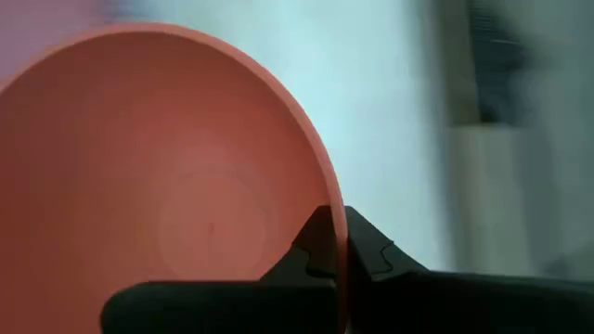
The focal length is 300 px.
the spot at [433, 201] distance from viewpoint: 37.3 cm
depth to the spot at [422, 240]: 36.5 cm
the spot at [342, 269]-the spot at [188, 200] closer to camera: The spot at [342, 269]
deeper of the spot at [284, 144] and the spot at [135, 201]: The spot at [135, 201]
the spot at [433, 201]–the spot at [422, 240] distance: 5.0 cm
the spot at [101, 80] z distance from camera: 12.9 cm
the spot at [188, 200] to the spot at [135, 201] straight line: 2.8 cm
